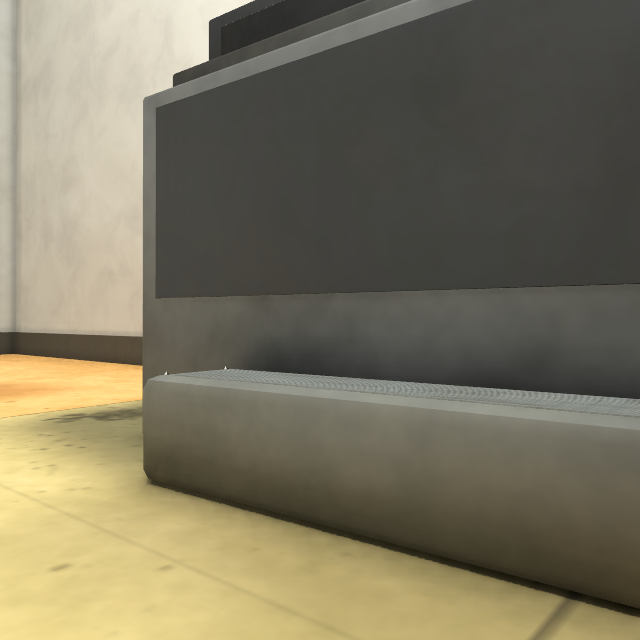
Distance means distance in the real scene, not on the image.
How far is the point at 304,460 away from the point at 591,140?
0.993ft

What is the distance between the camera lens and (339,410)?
0.392 m

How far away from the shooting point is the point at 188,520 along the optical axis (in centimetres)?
42.1

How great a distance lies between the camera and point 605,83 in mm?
407

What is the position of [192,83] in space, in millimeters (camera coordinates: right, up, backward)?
(-145, 269, -666)

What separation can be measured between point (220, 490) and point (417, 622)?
219mm

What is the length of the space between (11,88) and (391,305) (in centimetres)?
247.9

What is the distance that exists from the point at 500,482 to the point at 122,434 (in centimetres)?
53.9

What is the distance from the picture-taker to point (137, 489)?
0.498 metres

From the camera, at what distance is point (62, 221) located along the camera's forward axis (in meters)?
2.154

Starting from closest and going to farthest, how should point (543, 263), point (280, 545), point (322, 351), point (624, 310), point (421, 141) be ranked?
1. point (280, 545)
2. point (624, 310)
3. point (543, 263)
4. point (421, 141)
5. point (322, 351)

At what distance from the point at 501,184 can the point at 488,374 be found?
14.8cm

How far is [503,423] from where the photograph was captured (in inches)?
12.86

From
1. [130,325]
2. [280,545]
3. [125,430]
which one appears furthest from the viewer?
[130,325]

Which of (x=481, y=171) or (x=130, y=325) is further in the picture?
(x=130, y=325)

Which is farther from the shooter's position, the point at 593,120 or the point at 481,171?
the point at 481,171

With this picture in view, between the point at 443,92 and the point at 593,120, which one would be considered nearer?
the point at 593,120

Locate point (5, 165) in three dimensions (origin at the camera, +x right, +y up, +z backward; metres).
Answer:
(-1.275, 0.626, -2.371)

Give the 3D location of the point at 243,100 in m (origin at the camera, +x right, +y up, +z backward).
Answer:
(-0.081, 0.231, -0.616)

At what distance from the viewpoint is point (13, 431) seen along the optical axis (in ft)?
2.466

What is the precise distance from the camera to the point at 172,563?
347 mm

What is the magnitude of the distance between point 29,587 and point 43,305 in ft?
7.036

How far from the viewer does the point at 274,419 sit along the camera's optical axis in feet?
1.397
